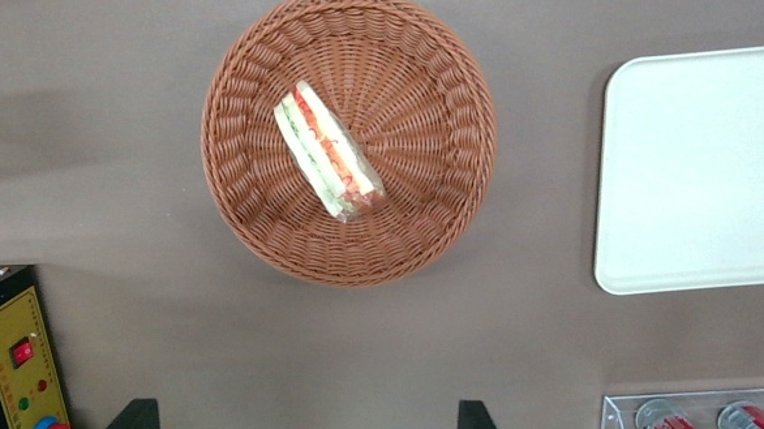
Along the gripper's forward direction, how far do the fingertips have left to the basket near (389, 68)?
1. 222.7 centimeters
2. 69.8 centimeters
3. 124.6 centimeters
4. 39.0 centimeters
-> 4
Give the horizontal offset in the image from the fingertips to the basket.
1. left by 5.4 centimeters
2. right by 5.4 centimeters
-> 2
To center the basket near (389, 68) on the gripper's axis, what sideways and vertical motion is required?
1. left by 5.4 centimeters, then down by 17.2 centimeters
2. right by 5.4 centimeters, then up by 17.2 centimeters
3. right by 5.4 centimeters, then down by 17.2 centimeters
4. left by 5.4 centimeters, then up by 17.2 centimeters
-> 2
